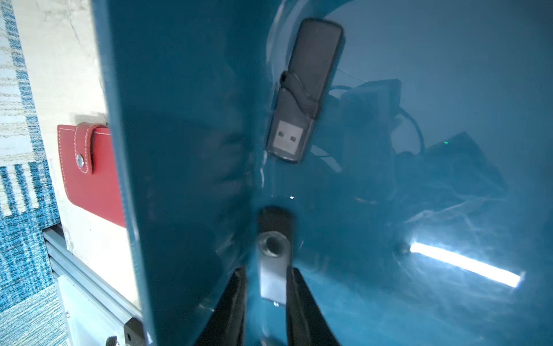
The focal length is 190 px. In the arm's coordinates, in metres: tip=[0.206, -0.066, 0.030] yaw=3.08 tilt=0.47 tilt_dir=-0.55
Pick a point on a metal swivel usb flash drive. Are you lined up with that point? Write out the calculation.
Metal swivel usb flash drive: pixel (274, 254)
Where the gripper would land: (272, 272)
Gap right in the image ≈ 0.001 m
Gap up in the image ≈ 0.010 m
Image right, in the arm's axes = (cos(yaw), sin(yaw)) = (cos(3.08), sin(3.08)) = (-0.998, 0.062)
Image up, in the arm's axes = (-sin(yaw), cos(yaw)) = (-0.062, -0.998)
Move = gap right × image right + gap up × image up = 0.001 × (-0.998, 0.062) + 0.010 × (-0.062, -0.998) = (-0.002, -0.010) m
New position = tip + move = (0.206, -0.066) + (-0.002, -0.010) = (0.204, -0.076) m
Distance to move = √((-0.002)² + (-0.010)²) = 0.010 m
Lined up (within 0.02 m)? 0.010 < 0.02, so yes
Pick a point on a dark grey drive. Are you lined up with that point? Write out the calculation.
Dark grey drive: pixel (301, 90)
Where the gripper would land: (272, 272)
Gap right in the image ≈ 0.012 m
Gap up in the image ≈ 0.082 m
Image right, in the arm's axes = (cos(yaw), sin(yaw)) = (cos(3.08), sin(3.08)) = (-0.998, 0.062)
Image up, in the arm's axes = (-sin(yaw), cos(yaw)) = (-0.062, -0.998)
Move = gap right × image right + gap up × image up = 0.012 × (-0.998, 0.062) + 0.082 × (-0.062, -0.998) = (-0.017, -0.081) m
New position = tip + move = (0.206, -0.066) + (-0.017, -0.081) = (0.189, -0.147) m
Distance to move = √((-0.017)² + (-0.081)²) = 0.083 m
Lined up (within 0.02 m)? 0.083 ≥ 0.02, so no
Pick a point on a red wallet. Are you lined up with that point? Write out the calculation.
Red wallet: pixel (89, 173)
Where the gripper would land: (272, 272)
Gap right in the image ≈ -0.152 m
Gap up in the image ≈ 0.033 m
Image right, in the arm's axes = (cos(yaw), sin(yaw)) = (cos(3.08), sin(3.08)) = (-0.998, 0.062)
Image up, in the arm's axes = (-sin(yaw), cos(yaw)) = (-0.062, -0.998)
Move = gap right × image right + gap up × image up = -0.152 × (-0.998, 0.062) + 0.033 × (-0.062, -0.998) = (0.150, -0.042) m
New position = tip + move = (0.206, -0.066) + (0.150, -0.042) = (0.356, -0.108) m
Distance to move = √(0.150² + (-0.042)²) = 0.156 m
Lined up (within 0.02 m)? 0.156 ≥ 0.02, so no
